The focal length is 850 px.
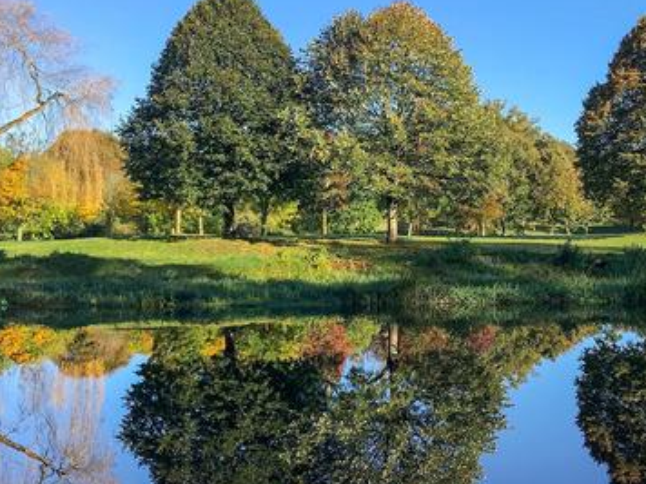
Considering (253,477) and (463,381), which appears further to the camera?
(463,381)

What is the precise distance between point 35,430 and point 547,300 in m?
16.9

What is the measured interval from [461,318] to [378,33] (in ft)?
56.7

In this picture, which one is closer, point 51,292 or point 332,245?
point 51,292

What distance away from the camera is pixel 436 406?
34.6 feet

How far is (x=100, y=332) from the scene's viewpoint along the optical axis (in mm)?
18793

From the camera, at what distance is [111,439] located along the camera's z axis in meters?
9.49

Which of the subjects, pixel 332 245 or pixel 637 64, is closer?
pixel 332 245

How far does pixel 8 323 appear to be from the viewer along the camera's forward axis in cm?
2084

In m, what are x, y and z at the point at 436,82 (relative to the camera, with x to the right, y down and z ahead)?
(4.70, -6.62, 34.75)

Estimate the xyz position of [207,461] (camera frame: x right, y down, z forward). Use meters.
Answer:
(-1.10, 2.11, 8.26)

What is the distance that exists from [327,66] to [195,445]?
28.2 metres

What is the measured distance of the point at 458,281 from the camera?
2498cm

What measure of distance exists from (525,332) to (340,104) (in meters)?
18.5

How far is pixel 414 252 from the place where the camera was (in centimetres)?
3082

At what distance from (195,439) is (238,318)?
12.0 m

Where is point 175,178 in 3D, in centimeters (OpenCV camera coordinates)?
(-591, -256, 3457)

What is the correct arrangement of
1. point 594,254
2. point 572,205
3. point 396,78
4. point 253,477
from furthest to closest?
point 572,205 → point 396,78 → point 594,254 → point 253,477

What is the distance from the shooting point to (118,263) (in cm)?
2842

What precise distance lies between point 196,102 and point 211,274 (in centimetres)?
1088

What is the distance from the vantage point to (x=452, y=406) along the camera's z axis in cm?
1057

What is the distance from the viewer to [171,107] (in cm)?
3508

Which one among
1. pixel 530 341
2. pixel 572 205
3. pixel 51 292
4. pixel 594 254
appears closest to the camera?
pixel 530 341
